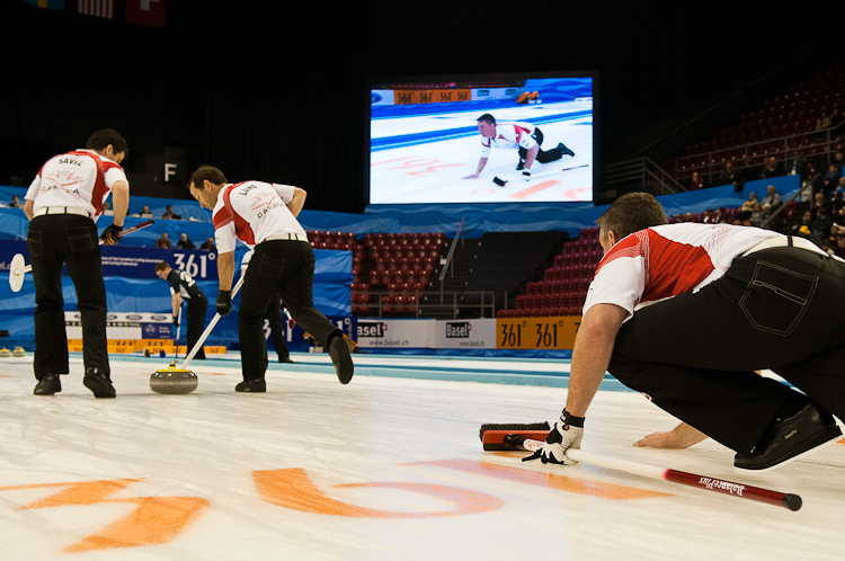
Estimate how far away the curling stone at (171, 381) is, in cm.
388.5
